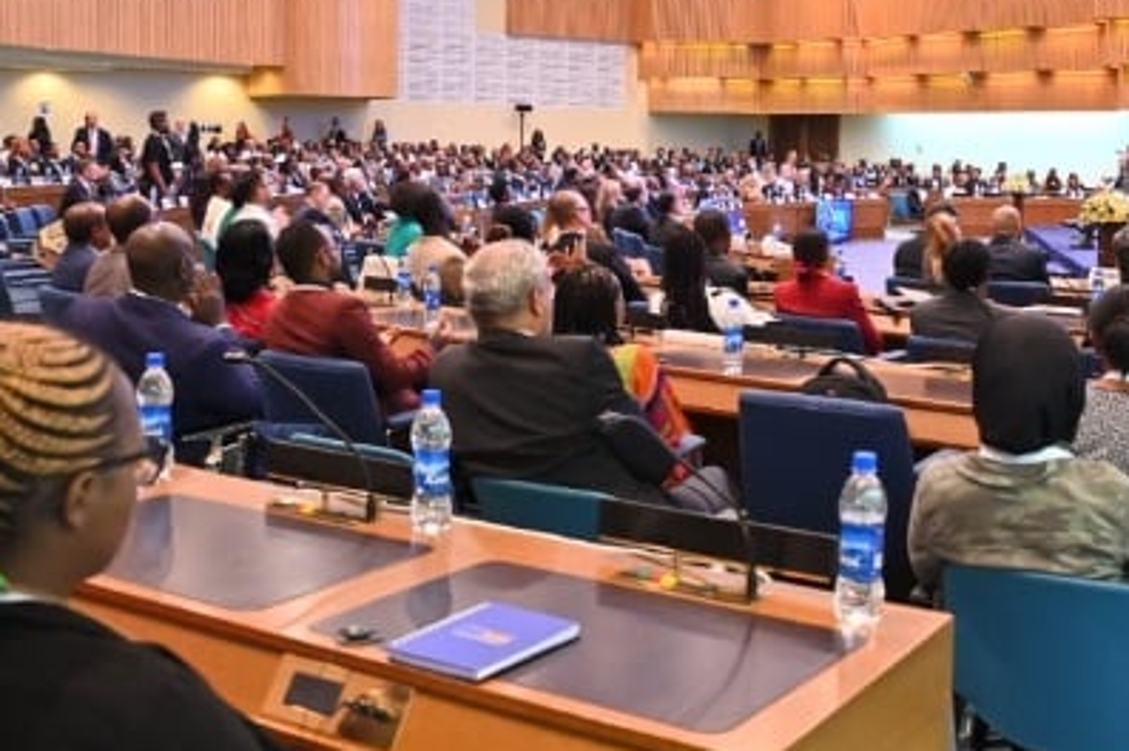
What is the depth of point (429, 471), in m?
2.591
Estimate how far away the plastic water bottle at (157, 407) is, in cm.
330.0
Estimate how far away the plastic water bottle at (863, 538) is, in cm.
204.5
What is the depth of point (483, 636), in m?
1.896
